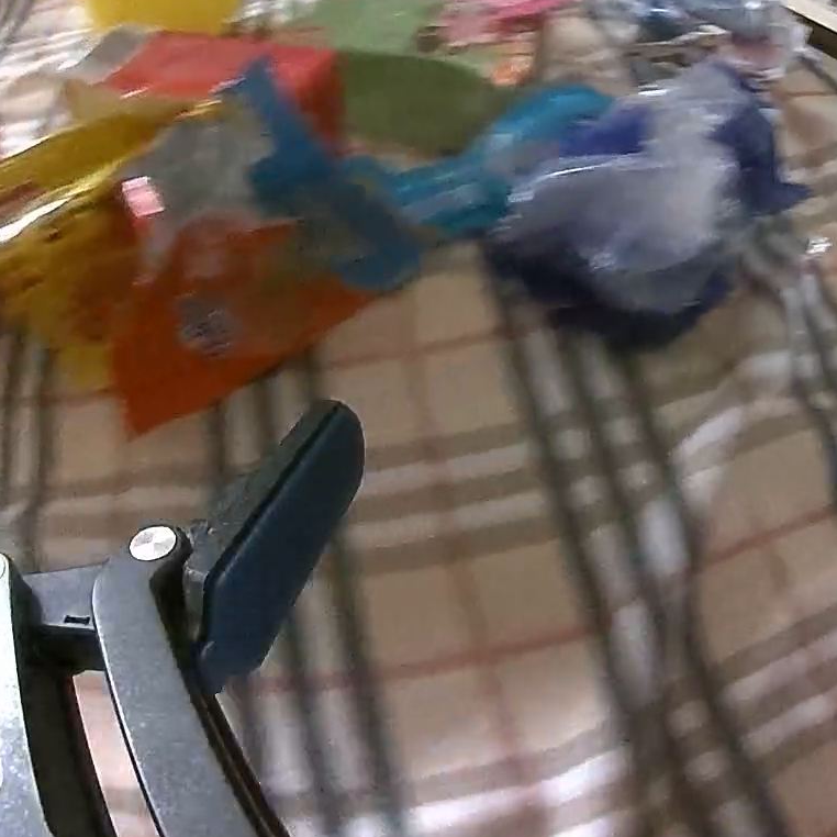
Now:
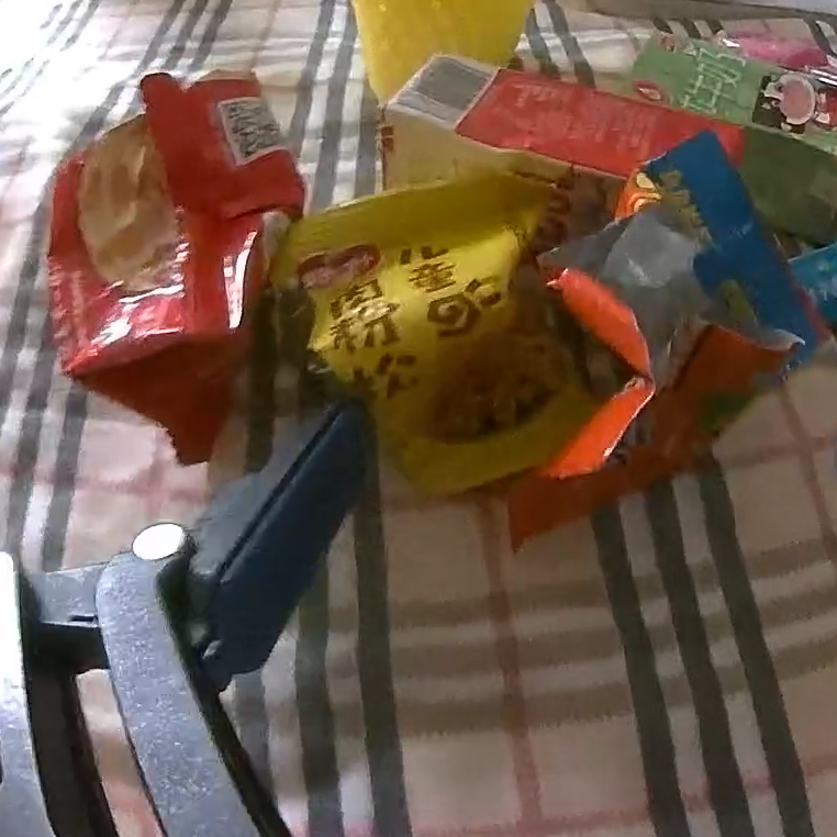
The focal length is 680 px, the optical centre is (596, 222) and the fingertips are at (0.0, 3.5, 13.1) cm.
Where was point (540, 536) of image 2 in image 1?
[164, 425]
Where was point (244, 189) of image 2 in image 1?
out of view
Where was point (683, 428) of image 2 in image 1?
[257, 324]
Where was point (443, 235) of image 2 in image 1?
[80, 169]
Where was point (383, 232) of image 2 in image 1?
[41, 171]
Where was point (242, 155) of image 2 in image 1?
out of view
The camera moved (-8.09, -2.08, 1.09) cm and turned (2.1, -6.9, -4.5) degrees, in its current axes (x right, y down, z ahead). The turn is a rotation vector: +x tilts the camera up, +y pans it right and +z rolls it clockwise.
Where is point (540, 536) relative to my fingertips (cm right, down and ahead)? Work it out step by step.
Same point in image 1: (164, 425)
Lens distortion: too large to triangulate
Depth ≈ 13.6 cm
Right of the camera ≈ -1.2 cm
Down from the camera ≈ 6.8 cm
From the fingertips = (right, down, depth) − fingertips = (-1.2, 6.8, 13.6) − (0.0, 3.5, 13.1) = (-1.2, 3.3, 0.5) cm
Between the fingers? no
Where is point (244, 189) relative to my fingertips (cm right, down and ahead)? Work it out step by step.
Same point in image 1: out of view, so can't triangulate
Depth ≈ 13.1 cm
Right of the camera ≈ -7.5 cm
Down from the camera ≈ -0.7 cm
From the fingertips = (right, down, depth) − fingertips = (-7.5, -0.7, 13.1) − (0.0, 3.5, 13.1) = (-7.5, -4.2, 0.0) cm
Between the fingers? no
